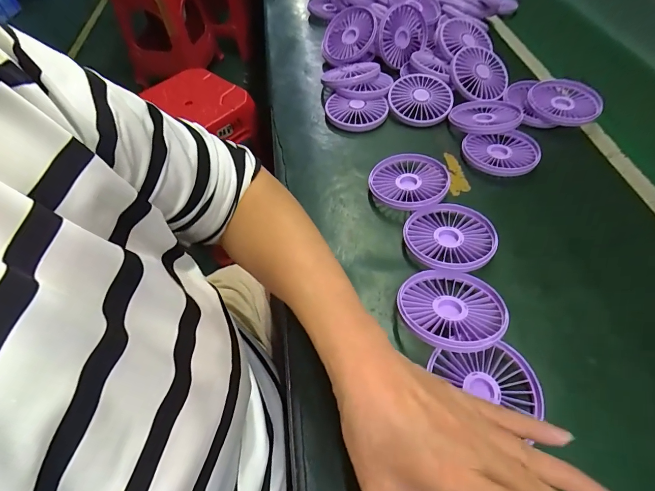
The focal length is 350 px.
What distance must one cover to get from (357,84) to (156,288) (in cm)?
42.0

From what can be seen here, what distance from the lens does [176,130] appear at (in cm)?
24.4

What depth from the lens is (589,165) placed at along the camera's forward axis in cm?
45.0

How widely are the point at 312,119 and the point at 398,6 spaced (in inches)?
8.46

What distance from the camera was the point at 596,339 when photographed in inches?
11.51

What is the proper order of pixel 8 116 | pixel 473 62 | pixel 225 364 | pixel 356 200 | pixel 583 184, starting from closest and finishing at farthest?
pixel 8 116 < pixel 225 364 < pixel 356 200 < pixel 583 184 < pixel 473 62

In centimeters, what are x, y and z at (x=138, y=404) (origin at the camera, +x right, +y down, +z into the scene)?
(-8.9, 7.5, 16.4)

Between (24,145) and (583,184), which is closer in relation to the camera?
(24,145)

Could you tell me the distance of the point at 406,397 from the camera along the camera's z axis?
20.0 cm

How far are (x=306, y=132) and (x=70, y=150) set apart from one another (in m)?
0.34

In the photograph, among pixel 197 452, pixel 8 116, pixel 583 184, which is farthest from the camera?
pixel 583 184

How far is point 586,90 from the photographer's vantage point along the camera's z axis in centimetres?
47.9

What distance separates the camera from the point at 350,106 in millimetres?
489

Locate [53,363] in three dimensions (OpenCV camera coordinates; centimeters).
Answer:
(-10.9, 4.7, 13.8)

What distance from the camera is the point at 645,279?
1.206 feet

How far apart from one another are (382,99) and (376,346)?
1.260ft

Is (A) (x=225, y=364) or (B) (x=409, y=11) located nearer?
(A) (x=225, y=364)

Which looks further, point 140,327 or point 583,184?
point 583,184

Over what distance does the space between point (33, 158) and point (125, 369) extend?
10.4cm

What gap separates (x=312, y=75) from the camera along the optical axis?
0.55 m

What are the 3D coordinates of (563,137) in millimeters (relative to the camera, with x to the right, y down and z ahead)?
(319, -145, 470)

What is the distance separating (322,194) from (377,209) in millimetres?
66

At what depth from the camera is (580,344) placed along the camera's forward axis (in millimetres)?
296
